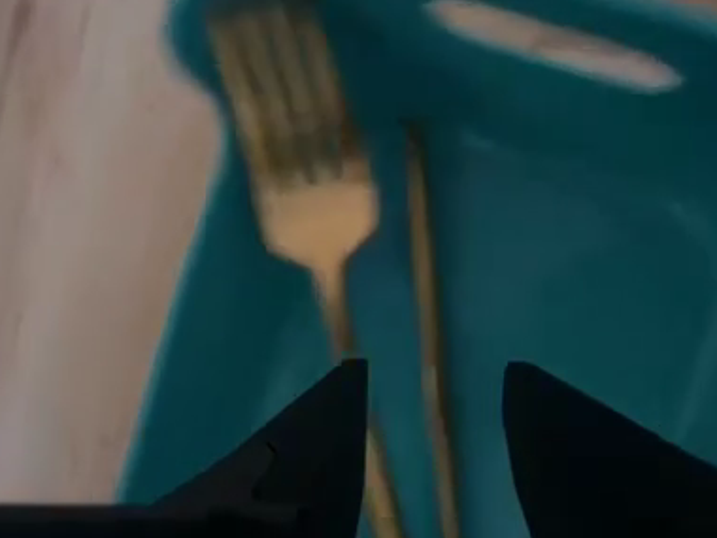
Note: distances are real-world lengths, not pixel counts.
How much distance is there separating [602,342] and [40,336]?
0.626 feet

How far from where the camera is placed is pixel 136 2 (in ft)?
0.707

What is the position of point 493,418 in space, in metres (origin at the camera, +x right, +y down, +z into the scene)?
(0.039, 0.043, 0.173)

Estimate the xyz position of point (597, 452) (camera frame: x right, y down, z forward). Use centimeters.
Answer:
(2.8, 2.2, 6.9)

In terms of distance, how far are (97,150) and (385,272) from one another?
0.114 metres

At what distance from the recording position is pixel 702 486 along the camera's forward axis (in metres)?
0.060

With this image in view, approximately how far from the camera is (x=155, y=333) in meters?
0.210

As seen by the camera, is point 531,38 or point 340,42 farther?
point 531,38

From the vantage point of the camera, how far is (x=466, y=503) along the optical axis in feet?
0.575

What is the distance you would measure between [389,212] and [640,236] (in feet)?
0.228

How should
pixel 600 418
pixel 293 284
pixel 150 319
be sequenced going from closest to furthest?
pixel 600 418
pixel 293 284
pixel 150 319

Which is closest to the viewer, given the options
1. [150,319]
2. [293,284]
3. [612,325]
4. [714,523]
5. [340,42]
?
[714,523]

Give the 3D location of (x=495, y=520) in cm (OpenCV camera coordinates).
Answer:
(4.0, 7.3, 17.3)

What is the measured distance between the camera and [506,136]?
0.166 meters

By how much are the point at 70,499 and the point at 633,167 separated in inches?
8.42

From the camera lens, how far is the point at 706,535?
1.98 inches

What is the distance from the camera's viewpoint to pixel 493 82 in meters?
0.146

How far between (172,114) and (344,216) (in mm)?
103

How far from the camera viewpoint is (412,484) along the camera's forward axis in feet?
0.585

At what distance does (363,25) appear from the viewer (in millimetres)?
131

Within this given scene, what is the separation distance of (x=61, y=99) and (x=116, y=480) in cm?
13.6

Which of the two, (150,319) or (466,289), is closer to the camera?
(466,289)

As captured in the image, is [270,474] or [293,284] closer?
[270,474]
